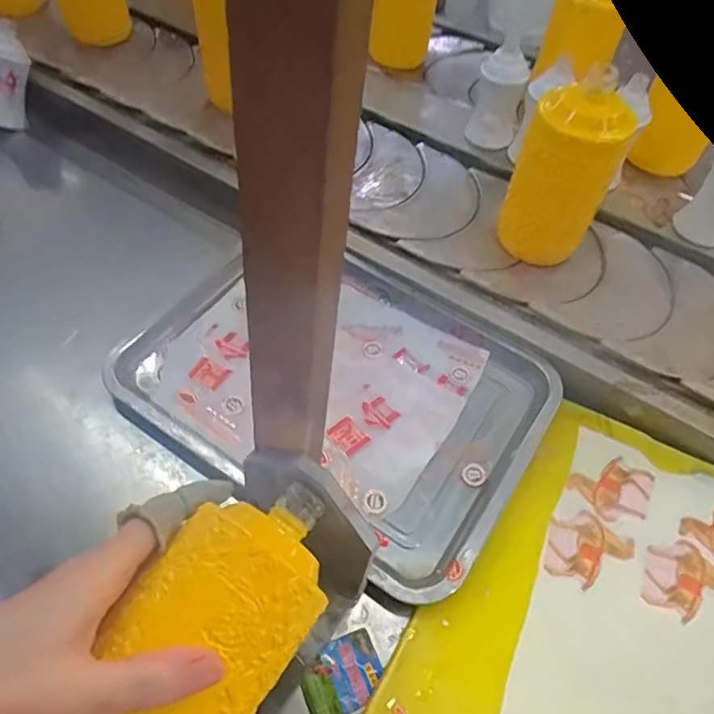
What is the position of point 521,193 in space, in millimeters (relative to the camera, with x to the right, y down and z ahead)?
(162, -161, 555)

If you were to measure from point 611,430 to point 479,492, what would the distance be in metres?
0.14

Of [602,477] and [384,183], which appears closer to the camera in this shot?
[602,477]

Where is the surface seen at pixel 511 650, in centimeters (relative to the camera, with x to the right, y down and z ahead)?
(10.5, 20.0, 38.3)

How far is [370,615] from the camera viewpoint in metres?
0.40

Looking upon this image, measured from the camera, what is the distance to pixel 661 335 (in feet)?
1.84

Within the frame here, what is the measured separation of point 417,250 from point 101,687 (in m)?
0.48

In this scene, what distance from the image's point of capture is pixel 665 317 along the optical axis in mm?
574

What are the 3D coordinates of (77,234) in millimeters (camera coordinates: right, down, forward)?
(-336, -147, 677)

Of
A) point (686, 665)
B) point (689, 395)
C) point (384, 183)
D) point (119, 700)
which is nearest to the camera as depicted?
point (119, 700)

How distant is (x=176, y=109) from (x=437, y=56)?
431 millimetres

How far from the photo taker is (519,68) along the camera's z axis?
663 millimetres

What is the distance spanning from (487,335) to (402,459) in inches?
6.25

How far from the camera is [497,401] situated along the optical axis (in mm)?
507

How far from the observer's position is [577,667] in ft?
1.26

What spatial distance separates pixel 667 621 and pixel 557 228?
364mm

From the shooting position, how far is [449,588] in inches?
15.67

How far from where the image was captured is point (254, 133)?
0.20 metres

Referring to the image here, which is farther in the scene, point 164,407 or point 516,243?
point 516,243

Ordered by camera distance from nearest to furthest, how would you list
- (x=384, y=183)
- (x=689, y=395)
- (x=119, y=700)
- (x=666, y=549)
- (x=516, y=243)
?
(x=119, y=700)
(x=666, y=549)
(x=689, y=395)
(x=516, y=243)
(x=384, y=183)

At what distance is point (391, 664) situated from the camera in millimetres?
378

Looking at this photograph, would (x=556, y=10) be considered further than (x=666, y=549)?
Yes

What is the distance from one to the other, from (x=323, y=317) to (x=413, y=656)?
0.854 feet
